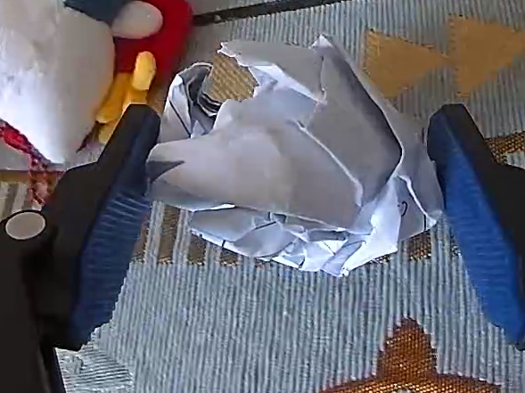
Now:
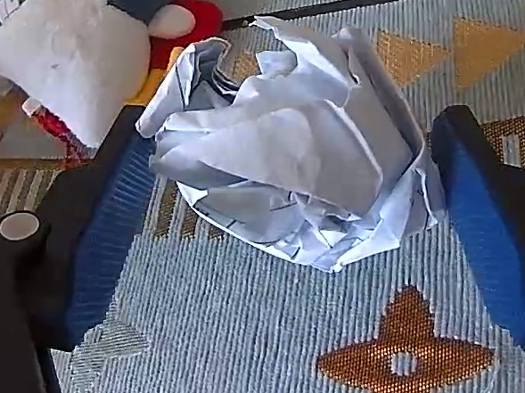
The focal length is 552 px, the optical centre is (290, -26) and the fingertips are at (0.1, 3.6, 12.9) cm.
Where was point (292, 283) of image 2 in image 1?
[281, 315]
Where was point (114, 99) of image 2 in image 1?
[77, 110]
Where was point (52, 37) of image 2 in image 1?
[6, 45]
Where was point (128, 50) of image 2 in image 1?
[90, 55]
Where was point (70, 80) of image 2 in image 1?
[28, 92]
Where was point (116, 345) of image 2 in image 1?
[97, 377]
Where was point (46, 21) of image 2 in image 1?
[0, 27]
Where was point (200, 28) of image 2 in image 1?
[168, 25]
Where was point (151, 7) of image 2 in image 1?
[114, 5]
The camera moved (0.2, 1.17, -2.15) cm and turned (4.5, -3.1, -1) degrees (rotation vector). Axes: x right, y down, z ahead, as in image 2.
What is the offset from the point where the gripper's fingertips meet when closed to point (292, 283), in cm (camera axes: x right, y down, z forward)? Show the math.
In image 1: (281, 315)
Lens distortion: too large to triangulate
Depth ≈ 14.0 cm
Right of the camera ≈ 0.1 cm
Down from the camera ≈ 8.8 cm
From the fingertips = (right, down, depth) - fingertips = (0.1, 8.8, 14.0) - (0.1, 3.6, 12.9) = (0.0, 5.2, 1.1) cm
Between the fingers? no
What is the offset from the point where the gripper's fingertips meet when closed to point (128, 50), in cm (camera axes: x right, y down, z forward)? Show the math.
In image 1: (90, 55)
Lens distortion: large, but it has little effect on this depth
Without the rotation = (90, 55) rotated by (-4.5, 3.1, 1) degrees = (119, 95)
Parallax in y = 95 - 50 = 45 px
Pixels from centre = 95 - (-26) = 121 px
Depth = (focal length · move down - pixels from centre · move ahead) / parallax = (552 · 1.17 - 121 · (-2.15)) / 45 = (645.84 - (-260.15)) / 45 = 905.99 / 45 = 20.1 cm
Right of the camera ≈ -6.1 cm
Down from the camera ≈ 2.9 cm
From the fingertips = (right, down, depth) - fingertips = (-6.1, 2.9, 20.1) - (0.1, 3.6, 12.9) = (-6.2, -0.7, 7.2) cm
Between the fingers? no
